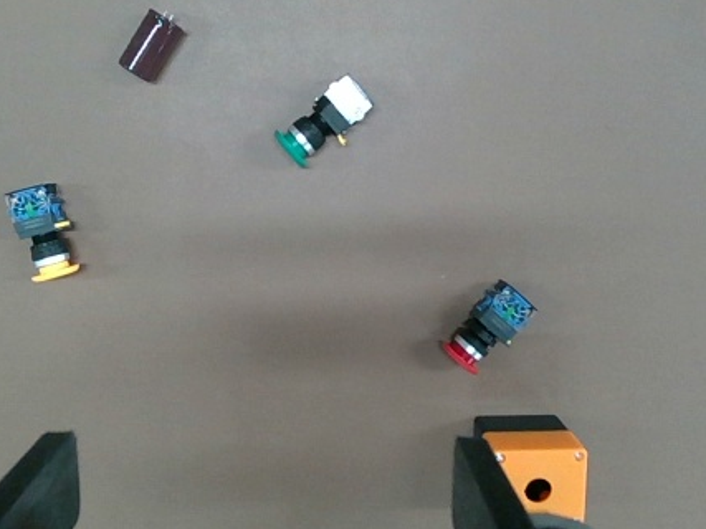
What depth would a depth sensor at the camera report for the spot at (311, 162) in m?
around 0.534 m

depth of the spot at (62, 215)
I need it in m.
around 0.517 m

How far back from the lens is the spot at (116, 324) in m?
around 0.556 m

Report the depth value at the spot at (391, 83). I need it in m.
around 0.523 m

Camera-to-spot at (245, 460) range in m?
around 0.590 m

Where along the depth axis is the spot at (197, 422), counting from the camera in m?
around 0.580 m

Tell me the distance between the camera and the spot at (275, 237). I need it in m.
around 0.546 m

